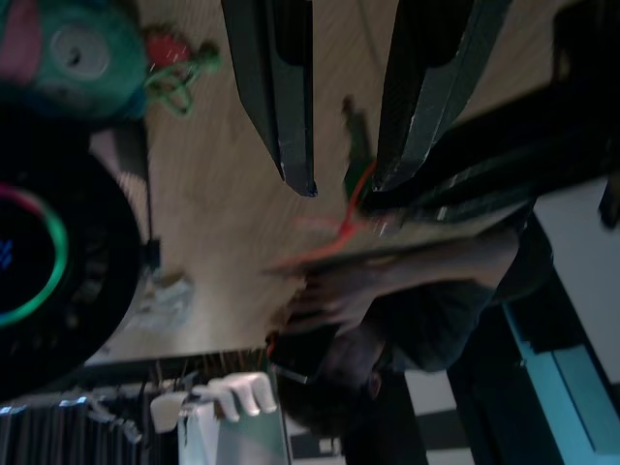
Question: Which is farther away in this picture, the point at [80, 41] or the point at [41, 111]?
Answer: My answer is the point at [41, 111].

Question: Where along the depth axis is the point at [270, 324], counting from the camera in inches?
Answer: Its depth is about 35.5 inches.

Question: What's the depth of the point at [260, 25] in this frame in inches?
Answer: Roughly 2.4 inches.

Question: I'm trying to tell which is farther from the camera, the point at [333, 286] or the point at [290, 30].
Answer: That would be the point at [333, 286].

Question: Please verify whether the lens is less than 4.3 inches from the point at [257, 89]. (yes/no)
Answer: yes

